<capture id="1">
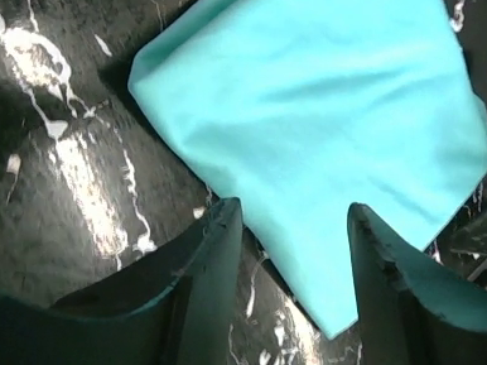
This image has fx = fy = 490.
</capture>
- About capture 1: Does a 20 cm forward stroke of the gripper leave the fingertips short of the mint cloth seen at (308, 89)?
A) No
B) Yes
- A)
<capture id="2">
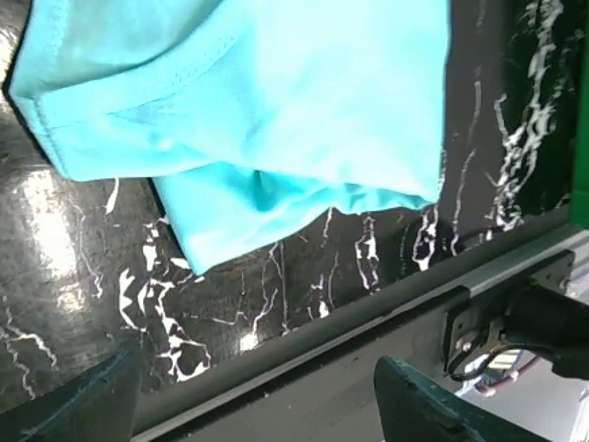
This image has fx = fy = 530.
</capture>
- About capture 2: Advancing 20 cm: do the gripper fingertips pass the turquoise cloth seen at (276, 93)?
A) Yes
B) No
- A)
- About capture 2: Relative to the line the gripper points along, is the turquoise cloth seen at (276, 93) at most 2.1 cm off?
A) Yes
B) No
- A)
